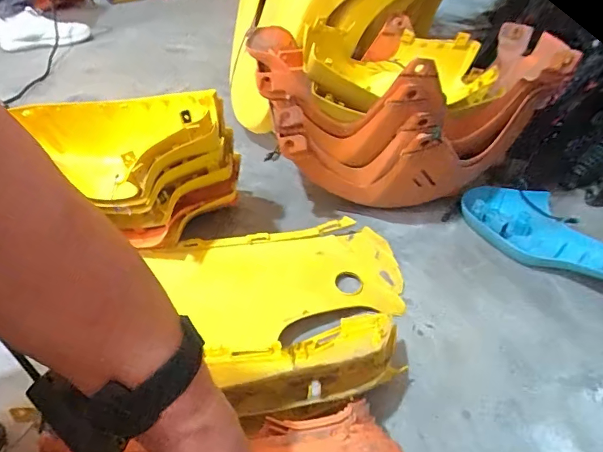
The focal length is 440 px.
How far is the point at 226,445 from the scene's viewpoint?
269 mm

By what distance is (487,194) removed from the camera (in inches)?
30.85

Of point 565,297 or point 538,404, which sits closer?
point 538,404

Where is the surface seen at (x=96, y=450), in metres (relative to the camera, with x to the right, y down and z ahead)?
(-0.130, 0.142, 0.276)

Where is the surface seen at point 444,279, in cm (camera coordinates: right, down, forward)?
(22.1, 8.3, 67.8)

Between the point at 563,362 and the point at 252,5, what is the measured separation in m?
0.858

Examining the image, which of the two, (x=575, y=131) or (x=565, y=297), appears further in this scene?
(x=575, y=131)

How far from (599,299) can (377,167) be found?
1.239 ft

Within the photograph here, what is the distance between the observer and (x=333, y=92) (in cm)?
64.0

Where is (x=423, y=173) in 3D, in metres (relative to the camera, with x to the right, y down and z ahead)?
(0.189, -0.082, 0.677)

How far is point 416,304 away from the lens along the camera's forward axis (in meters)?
0.649

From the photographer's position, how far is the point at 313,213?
31.13 inches

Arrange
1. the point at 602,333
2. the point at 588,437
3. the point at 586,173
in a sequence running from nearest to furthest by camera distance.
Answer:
the point at 588,437, the point at 602,333, the point at 586,173

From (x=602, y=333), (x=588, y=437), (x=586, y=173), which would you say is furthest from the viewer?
(x=586, y=173)

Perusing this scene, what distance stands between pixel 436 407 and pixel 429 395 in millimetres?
17

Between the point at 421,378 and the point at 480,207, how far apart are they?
339mm

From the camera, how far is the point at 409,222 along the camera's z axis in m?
0.784

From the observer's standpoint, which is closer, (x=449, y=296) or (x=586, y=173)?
(x=449, y=296)

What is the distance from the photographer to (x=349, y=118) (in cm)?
66.1

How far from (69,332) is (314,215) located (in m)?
0.583

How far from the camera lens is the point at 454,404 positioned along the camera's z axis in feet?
1.778

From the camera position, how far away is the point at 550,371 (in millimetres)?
569

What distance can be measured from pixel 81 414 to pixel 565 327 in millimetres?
616
